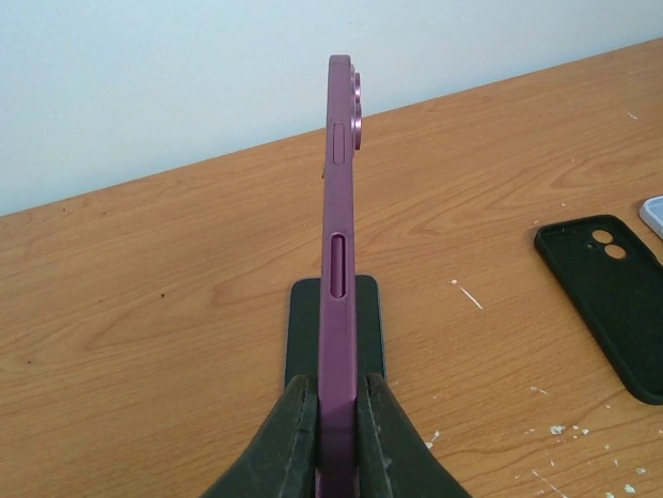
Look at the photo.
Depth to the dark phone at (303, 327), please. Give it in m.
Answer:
0.316 m.
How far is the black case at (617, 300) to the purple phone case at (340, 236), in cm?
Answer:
29.9 cm.
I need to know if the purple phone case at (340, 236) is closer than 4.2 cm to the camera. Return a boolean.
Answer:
False
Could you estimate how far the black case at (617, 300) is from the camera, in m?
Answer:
0.307 m.
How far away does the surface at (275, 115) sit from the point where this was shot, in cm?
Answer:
48.1 cm.
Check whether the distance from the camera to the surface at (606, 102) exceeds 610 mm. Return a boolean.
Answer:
False
